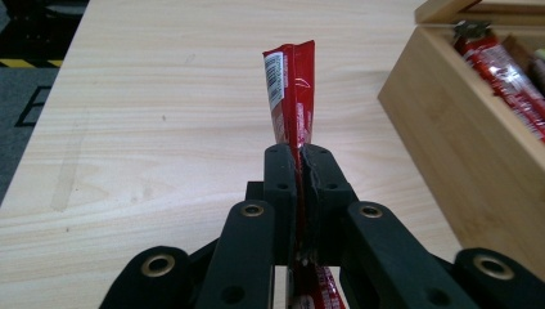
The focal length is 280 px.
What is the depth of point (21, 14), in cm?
111.7
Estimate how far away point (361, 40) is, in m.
0.333
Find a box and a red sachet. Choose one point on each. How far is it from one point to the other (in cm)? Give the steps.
Box: pixel (450, 129), depth ≈ 18.9 cm
Red sachet: pixel (292, 97), depth ≈ 11.2 cm
Difference in the image plane ≈ 11.5 cm
Depth difference = 18.9 - 11.2 = 7.7 cm
Distance = sqrt(difference in the image plane^2 + depth difference^2) = sqrt(11.5^2 + 7.7^2) = 13.8 cm
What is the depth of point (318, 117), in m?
0.244
